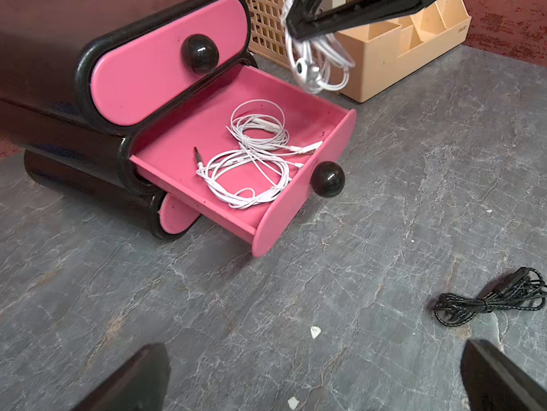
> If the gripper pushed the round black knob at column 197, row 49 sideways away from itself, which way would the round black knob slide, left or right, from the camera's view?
left
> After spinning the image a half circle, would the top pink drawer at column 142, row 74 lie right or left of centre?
right
